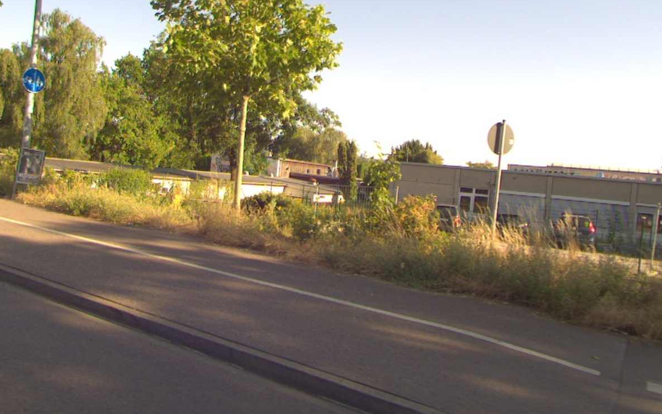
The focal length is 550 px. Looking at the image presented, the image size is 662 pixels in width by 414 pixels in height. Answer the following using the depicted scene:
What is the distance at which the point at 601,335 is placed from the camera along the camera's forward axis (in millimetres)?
6544

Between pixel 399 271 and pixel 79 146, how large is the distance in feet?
190

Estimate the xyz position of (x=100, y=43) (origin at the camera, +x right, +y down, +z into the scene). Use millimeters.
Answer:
(-23566, -16018, 54546)

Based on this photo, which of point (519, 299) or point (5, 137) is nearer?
point (519, 299)

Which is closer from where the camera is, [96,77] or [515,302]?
[515,302]

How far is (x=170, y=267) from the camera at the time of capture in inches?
291

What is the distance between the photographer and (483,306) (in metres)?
7.00

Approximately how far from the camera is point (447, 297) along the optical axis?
24.1ft

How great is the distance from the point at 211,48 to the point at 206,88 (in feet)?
6.40

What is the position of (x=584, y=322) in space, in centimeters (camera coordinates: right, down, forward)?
(300, 131, 684)

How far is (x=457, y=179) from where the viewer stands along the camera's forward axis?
131 ft

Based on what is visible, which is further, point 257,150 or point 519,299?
point 257,150

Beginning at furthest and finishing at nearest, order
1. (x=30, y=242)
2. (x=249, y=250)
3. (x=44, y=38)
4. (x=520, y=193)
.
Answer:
(x=44, y=38) > (x=520, y=193) > (x=249, y=250) > (x=30, y=242)

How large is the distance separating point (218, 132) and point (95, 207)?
32.7m

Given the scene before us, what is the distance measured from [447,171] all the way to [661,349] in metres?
34.4

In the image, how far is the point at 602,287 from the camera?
23.5 ft

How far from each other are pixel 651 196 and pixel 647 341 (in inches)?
1289

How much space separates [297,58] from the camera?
34.0 ft

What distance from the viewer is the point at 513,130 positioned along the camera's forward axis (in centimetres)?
1079

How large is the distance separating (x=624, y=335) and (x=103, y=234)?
7.99m

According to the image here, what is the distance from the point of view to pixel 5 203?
484 inches

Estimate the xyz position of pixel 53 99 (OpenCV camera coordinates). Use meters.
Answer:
(-28.24, -10.53, 54.23)

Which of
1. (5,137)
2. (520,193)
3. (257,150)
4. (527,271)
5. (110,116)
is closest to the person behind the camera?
(527,271)
